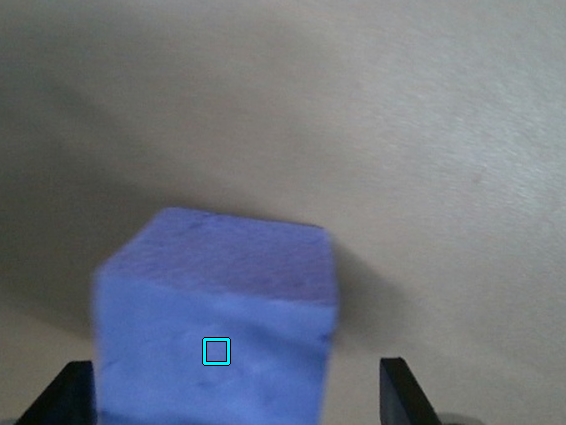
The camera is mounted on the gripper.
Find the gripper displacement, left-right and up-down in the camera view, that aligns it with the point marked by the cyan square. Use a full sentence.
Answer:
Depth aside, aligning with the point marked by the cyan square needs a move of 2 millimeters to the left and 27 millimeters up.
